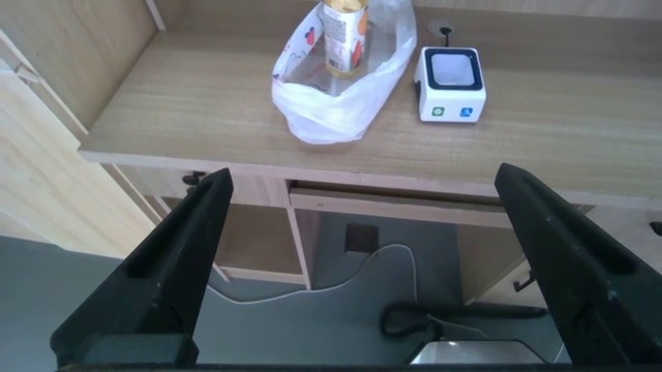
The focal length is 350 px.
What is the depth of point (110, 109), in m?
0.589
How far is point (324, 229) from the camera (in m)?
1.258
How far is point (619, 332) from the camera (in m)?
0.073
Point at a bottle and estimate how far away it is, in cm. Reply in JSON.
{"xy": [348, 41], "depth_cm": 56.9}
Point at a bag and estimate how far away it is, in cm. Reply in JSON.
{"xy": [329, 106], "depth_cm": 47.7}
